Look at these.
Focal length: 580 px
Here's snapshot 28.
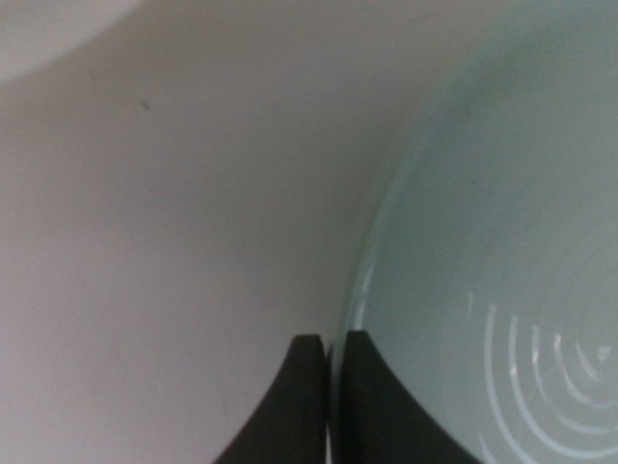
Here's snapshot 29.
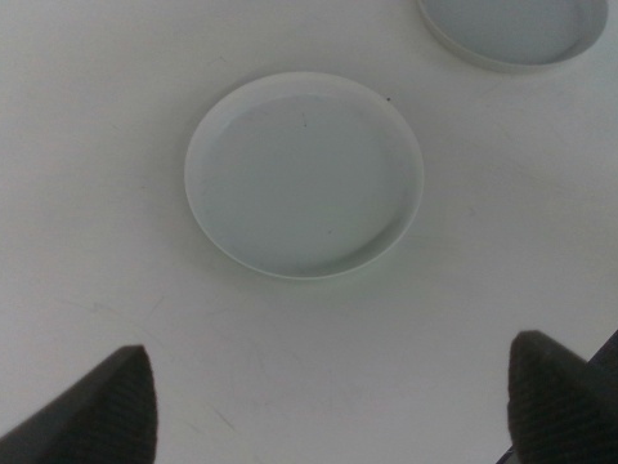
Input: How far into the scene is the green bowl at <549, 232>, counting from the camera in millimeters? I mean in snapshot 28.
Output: 132 millimeters.
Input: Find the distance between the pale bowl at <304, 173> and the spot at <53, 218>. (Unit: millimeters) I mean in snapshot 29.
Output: Somewhere around 197 millimeters.
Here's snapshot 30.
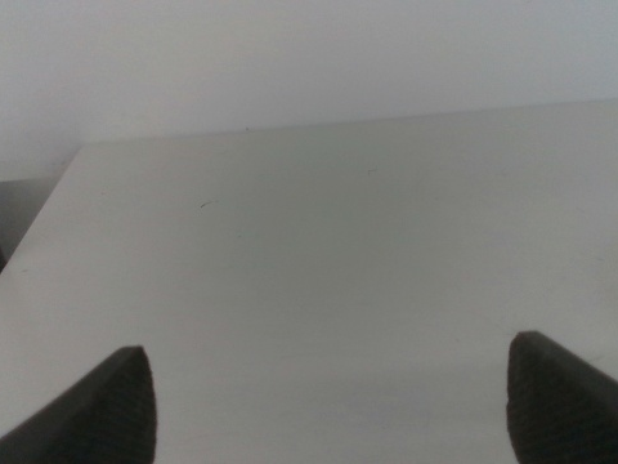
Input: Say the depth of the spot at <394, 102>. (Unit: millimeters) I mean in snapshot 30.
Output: It's about 620 millimeters away.
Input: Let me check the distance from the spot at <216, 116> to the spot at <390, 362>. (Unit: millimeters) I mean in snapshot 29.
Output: Approximately 243 millimeters.
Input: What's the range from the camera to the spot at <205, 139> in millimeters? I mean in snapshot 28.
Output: I'd estimate 144 millimeters.
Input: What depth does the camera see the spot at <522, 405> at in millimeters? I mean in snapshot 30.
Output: About 109 millimeters from the camera.
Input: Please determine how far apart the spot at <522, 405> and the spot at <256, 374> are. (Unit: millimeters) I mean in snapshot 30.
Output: Looks like 233 millimeters.
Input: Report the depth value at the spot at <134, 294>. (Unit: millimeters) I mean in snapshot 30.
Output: 401 millimeters or so.
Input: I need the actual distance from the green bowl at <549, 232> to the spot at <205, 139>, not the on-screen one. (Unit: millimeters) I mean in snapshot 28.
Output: Approximately 84 millimeters.
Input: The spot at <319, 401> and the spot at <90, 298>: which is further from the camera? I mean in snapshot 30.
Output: That would be the spot at <90, 298>.
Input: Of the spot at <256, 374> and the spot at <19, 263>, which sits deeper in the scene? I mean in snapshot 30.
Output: That would be the spot at <19, 263>.
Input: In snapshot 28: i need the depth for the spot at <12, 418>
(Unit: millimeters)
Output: 132 millimeters or so.
